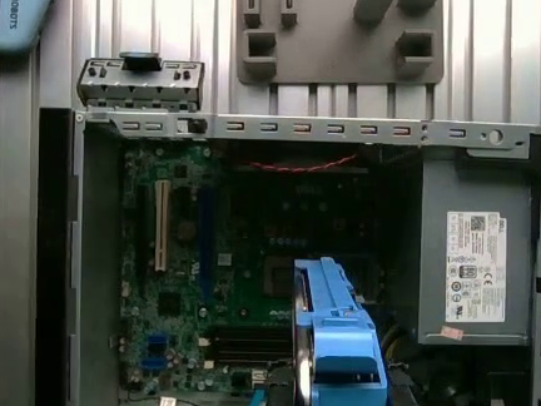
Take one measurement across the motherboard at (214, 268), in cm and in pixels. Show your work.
Actual span ≈ 24.7 cm
Endpoints: (122, 268), (380, 270)
Apparent span = √((380 - 122)² + (270 - 268)²) = 258 px
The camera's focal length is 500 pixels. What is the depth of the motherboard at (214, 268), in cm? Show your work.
Depth = focal length × actual span / apparent span = 500 × 24.7 / 258 = 47.9 cm
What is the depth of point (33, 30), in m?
0.46
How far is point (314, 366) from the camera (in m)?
0.14
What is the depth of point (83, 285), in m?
0.34
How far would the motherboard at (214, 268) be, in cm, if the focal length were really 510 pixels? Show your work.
Depth = focal length × actual span / apparent span = 510 × 24.7 / 258 = 48.8 cm
